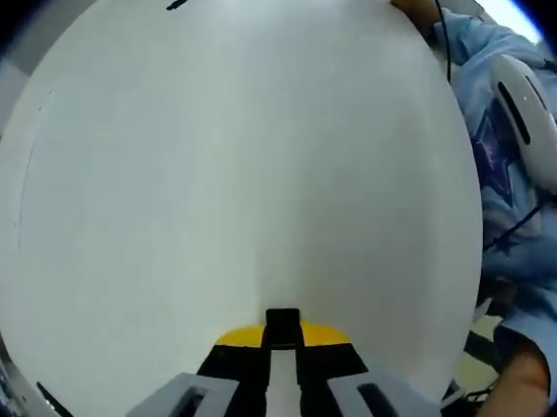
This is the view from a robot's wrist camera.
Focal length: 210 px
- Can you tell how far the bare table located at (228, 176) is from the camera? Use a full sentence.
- The photo places the bare table located at (228, 176) at a depth of 4.9 inches.
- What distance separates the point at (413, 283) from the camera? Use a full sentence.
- Along the camera's viewing axis, the point at (413, 283) is 4.6 inches out.
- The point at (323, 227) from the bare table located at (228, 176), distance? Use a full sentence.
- The point at (323, 227) and the bare table located at (228, 176) sit about 2.5 inches from each other.
